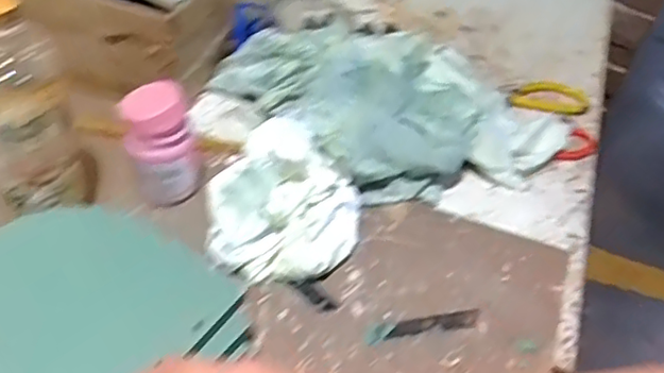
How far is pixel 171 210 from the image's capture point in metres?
0.629

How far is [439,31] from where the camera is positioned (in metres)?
0.924

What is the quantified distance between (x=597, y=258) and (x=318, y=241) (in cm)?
148.1

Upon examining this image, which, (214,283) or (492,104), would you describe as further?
(492,104)

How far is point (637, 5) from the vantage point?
4.149 feet

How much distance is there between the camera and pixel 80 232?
0.507 meters

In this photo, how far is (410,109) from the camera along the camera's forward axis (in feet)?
2.212

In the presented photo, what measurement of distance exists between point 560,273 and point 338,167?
0.725 feet

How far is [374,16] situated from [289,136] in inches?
11.43

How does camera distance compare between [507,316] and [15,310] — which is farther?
[507,316]

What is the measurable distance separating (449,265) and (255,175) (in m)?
0.192

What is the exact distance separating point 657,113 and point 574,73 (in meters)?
1.324

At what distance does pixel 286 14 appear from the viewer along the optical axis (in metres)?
0.825

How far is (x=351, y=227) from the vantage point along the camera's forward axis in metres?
0.582

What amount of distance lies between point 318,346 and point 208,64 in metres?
0.369

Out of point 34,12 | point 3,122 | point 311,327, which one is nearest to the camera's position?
point 3,122

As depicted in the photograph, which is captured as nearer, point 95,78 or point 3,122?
point 3,122

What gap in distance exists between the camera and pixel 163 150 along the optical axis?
1.870 ft

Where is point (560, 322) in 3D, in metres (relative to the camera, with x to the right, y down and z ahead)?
(0.197, 0.117, 0.564)

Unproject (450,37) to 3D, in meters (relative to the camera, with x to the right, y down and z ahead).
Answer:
(0.165, -0.206, 0.911)

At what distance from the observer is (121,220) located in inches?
20.23

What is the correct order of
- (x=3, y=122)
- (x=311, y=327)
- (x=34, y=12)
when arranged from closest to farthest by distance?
(x=3, y=122)
(x=311, y=327)
(x=34, y=12)

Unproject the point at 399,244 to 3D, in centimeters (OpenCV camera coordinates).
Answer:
(6.2, 5.3, 60.1)
